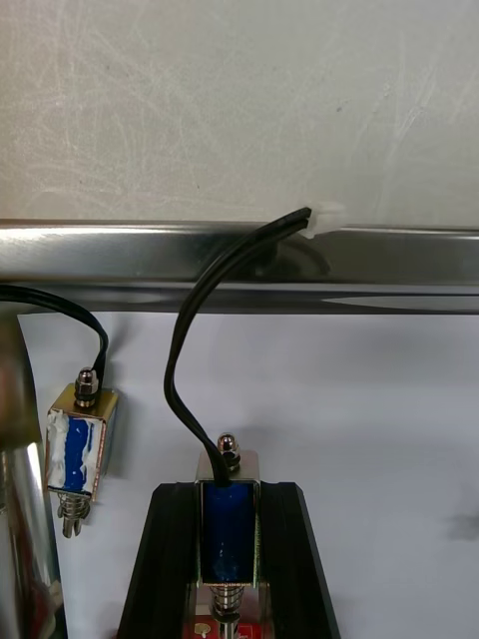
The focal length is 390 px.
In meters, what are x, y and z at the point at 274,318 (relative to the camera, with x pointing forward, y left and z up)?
(0.112, -0.013, -0.002)

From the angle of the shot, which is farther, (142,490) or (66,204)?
(142,490)

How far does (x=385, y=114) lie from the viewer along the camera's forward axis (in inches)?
3.98

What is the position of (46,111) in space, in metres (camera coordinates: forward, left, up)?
(0.099, 0.047, 0.051)

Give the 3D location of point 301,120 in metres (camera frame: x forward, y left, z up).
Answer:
(0.101, -0.019, 0.049)

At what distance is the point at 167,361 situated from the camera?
112 millimetres

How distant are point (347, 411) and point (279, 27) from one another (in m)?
0.11

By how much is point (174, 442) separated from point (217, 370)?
0.091 feet

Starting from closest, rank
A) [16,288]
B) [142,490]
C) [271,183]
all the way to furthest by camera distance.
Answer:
[16,288] < [271,183] < [142,490]

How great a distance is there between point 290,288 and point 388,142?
5.3 cm

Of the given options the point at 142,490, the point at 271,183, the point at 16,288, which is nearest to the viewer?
the point at 16,288

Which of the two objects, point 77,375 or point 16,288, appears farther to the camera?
point 77,375

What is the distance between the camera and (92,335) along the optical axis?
112mm

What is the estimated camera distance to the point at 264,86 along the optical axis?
99 millimetres

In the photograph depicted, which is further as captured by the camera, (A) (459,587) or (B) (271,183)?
(A) (459,587)

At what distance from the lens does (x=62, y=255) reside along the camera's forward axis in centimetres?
7.7

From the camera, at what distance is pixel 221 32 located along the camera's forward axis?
3.75 inches

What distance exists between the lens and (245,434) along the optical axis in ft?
0.40

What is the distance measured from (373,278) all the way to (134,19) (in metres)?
0.08

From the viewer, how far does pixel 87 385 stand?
0.11 m

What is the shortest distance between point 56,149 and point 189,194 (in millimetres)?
36

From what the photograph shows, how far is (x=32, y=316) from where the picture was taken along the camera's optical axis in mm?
110

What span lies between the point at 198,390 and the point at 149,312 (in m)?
0.03
